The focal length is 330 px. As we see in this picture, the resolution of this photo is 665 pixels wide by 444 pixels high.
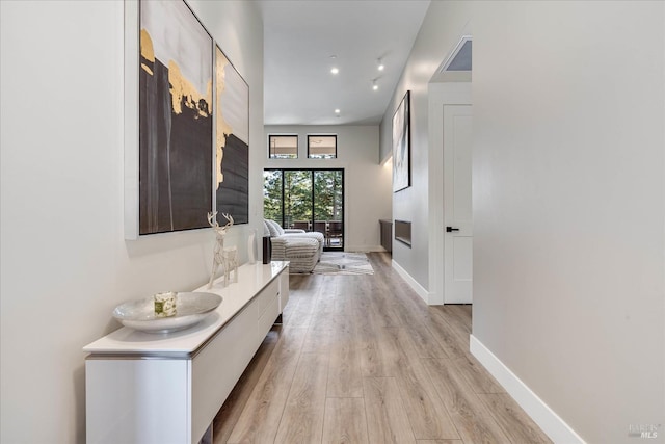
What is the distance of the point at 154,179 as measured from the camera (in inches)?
59.2

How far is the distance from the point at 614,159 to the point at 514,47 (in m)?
0.99

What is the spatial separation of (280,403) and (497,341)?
1320 millimetres

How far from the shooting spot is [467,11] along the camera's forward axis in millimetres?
2461

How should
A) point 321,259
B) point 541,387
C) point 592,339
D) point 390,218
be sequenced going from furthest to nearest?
1. point 390,218
2. point 321,259
3. point 541,387
4. point 592,339

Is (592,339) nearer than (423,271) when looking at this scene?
Yes

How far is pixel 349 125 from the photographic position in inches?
337

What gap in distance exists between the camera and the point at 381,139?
320 inches

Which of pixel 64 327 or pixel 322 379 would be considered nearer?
pixel 64 327

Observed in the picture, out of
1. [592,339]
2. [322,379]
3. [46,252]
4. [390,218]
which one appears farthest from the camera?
[390,218]

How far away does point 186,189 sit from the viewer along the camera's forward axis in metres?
1.82

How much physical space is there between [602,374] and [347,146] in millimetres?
7886

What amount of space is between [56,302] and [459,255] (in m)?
3.40

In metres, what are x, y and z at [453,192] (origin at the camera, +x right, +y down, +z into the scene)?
(1.32, -0.32, 3.57)

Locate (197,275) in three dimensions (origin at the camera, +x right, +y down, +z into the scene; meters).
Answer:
(-0.83, 0.33, 2.03)

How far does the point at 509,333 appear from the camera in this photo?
6.02 ft

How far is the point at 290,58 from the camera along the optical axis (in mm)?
4812

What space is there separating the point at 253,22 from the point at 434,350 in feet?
11.5

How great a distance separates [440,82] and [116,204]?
3.33m

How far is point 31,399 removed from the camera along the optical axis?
0.98 m

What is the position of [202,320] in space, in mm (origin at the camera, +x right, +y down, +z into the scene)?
(-539, 408, 1354)

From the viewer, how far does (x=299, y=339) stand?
8.46 feet

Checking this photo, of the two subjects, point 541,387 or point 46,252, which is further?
point 541,387
